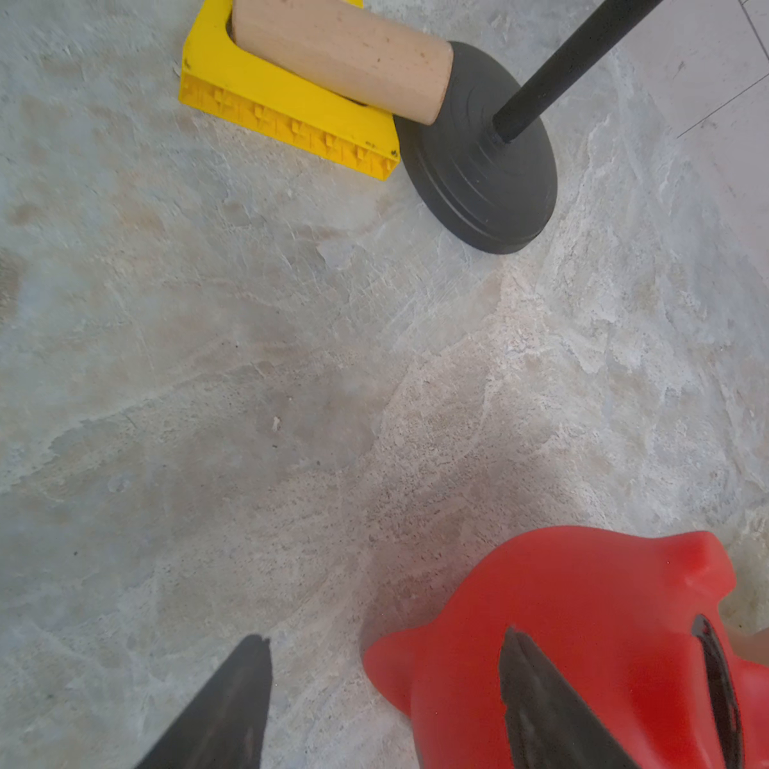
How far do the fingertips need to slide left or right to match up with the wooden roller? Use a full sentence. The left/right displacement of the wooden roller relative to the tool tip is 14 millimetres left.
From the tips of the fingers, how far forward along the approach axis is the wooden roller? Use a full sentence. In the pointing direction, the distance still to close between the jaws and the wooden roller is 157 millimetres.
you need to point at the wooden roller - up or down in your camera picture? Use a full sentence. For pointing at the wooden roller, the required shift in the wrist image is up.
